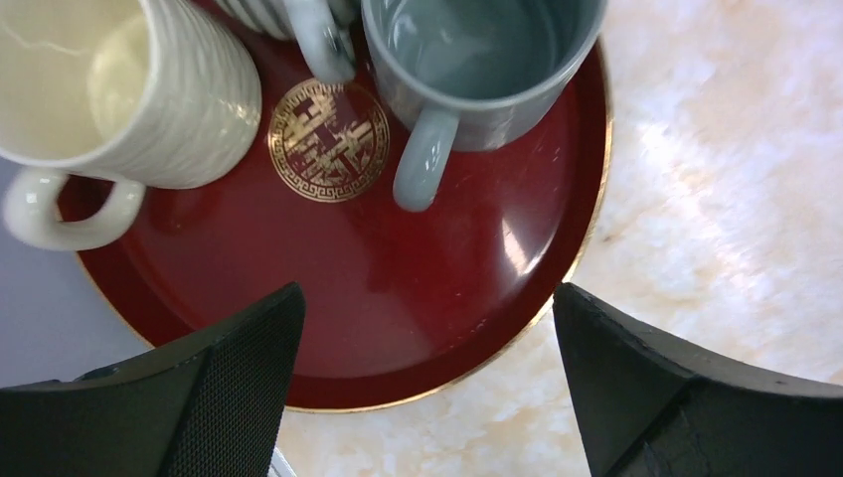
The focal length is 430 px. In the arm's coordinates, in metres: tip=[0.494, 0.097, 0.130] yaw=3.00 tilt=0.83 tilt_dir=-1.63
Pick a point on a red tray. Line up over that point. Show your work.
Red tray: at (428, 283)
Spot straight below the gripper: (443, 265)
Offset right in the picture ≈ -0.009 m
Offset up in the picture ≈ -0.010 m
Picture right, in the arm's axes = (cos(yaw), sin(yaw)) = (cos(3.00), sin(3.00)) = (-0.990, 0.141)
Picture up, in the arm's axes = (-sin(yaw), cos(yaw)) = (-0.141, -0.990)
Move = offset right × picture right + offset up × picture up = -0.009 × (-0.990, 0.141) + (-0.010) × (-0.141, -0.990) = (0.010, 0.009) m
Goal = tip + move = (0.494, 0.097) + (0.010, 0.009) = (0.504, 0.106) m
Distance to move = √(0.010² + 0.009²) = 0.013 m
Lined up already (within 0.02 m)? 0.013 < 0.02, so yes
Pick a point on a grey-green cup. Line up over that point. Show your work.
Grey-green cup: at (478, 59)
Spot straight below the gripper: (443, 265)
Offset right in the picture ≈ 0.019 m
Offset up in the picture ≈ 0.115 m
Picture right, in the arm's axes = (cos(yaw), sin(yaw)) = (cos(3.00), sin(3.00)) = (-0.990, 0.141)
Picture up, in the arm's axes = (-sin(yaw), cos(yaw)) = (-0.141, -0.990)
Move = offset right × picture right + offset up × picture up = 0.019 × (-0.990, 0.141) + 0.115 × (-0.141, -0.990) = (-0.035, -0.111) m
Goal = tip + move = (0.494, 0.097) + (-0.035, -0.111) = (0.459, -0.014) m
Distance to move = √((-0.035)² + (-0.111)²) = 0.116 m
Lined up already (within 0.02 m)? 0.116 ≥ 0.02, so no
